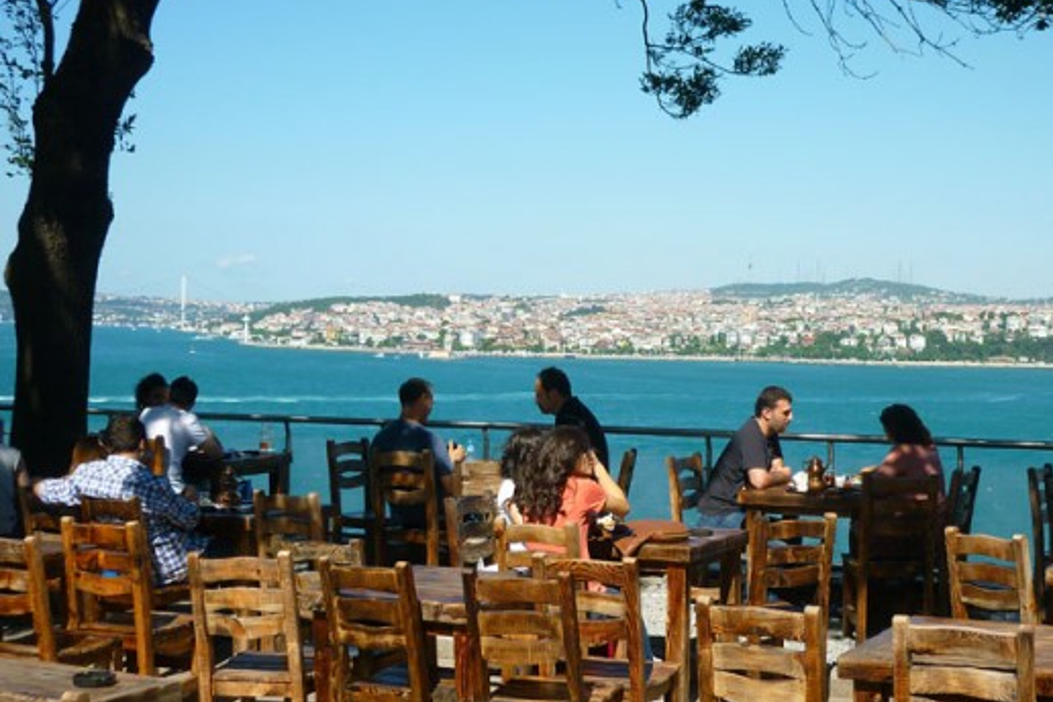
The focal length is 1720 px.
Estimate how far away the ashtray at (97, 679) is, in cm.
477.7
